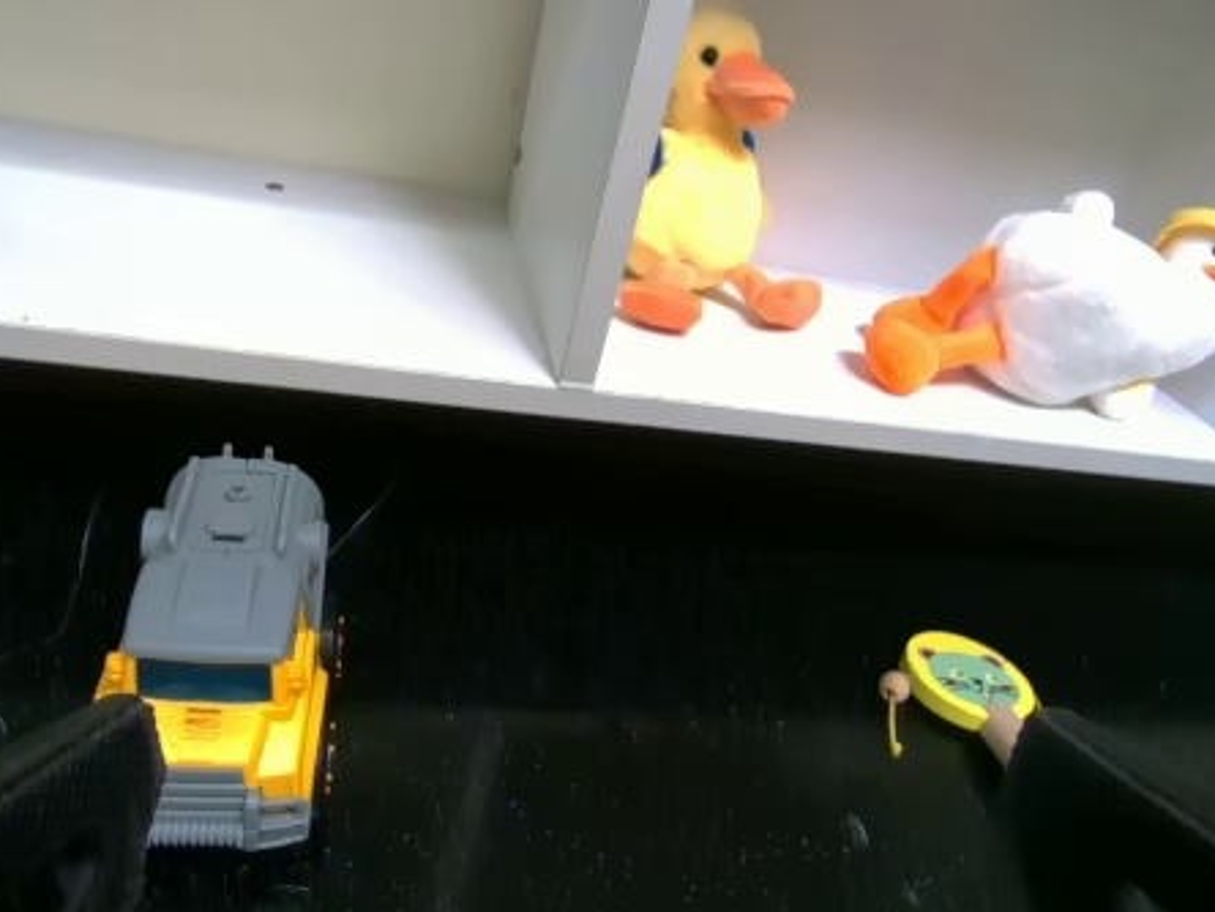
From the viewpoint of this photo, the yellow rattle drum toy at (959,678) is 34cm away.
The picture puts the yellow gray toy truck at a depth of 21cm.
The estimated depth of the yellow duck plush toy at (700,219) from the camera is 36cm.
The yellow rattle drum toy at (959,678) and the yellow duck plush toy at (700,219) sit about 21cm from each other.
